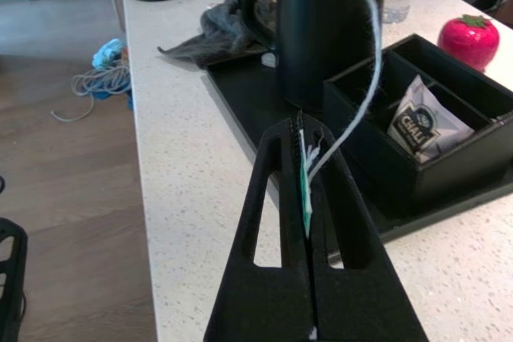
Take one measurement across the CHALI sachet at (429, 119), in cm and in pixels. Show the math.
Real size ≈ 4.7 cm
Opposite edges: (405, 143), (443, 106)
Apparent size = √((443 - 405)² + (143 - 106)²) = 53 px
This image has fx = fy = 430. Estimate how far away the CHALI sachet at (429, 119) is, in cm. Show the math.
Depth = focal length × real size / apparent size = 430 × 4.7 / 53 = 38.1 cm
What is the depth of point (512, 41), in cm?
63.9
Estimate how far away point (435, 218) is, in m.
0.396
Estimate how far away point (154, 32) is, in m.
0.747
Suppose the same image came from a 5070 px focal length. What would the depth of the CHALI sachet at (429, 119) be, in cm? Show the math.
Depth = focal length × real size / apparent size = 5070 × 4.7 / 53 = 449.6 cm
